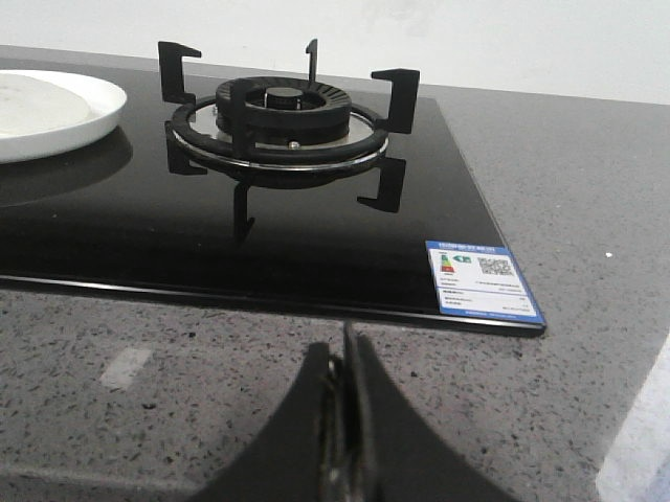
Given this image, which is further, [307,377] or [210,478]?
[210,478]

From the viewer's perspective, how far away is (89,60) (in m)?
0.645

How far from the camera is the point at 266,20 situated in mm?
657

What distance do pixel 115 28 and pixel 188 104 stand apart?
30.6cm

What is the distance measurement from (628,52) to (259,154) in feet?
1.836

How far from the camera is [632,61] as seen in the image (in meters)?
0.672

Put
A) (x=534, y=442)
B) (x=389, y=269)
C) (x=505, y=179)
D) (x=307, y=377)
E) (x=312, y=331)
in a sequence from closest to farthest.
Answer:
(x=307, y=377), (x=534, y=442), (x=312, y=331), (x=389, y=269), (x=505, y=179)

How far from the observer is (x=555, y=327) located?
0.791 ft

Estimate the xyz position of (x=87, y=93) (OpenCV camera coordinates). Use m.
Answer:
(-0.204, -0.122, 0.435)

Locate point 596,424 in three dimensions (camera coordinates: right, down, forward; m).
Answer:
(0.097, 0.068, 0.191)

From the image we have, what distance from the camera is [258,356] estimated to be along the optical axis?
8.15 inches

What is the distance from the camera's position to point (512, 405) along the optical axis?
195 mm

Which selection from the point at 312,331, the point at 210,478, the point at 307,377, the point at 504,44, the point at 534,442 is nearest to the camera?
the point at 307,377

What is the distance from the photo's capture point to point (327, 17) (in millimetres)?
654

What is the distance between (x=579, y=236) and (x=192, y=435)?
261 millimetres

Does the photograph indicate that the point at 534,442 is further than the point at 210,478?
Yes

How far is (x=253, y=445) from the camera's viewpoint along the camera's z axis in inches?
2.93

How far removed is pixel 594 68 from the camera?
0.678 m

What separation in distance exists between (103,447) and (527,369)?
161 millimetres

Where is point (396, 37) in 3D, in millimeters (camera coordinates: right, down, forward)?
(83, -259, 665)

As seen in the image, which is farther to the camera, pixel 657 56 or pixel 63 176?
pixel 657 56

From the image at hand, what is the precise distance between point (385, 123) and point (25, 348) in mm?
307

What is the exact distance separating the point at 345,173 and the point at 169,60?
0.614ft
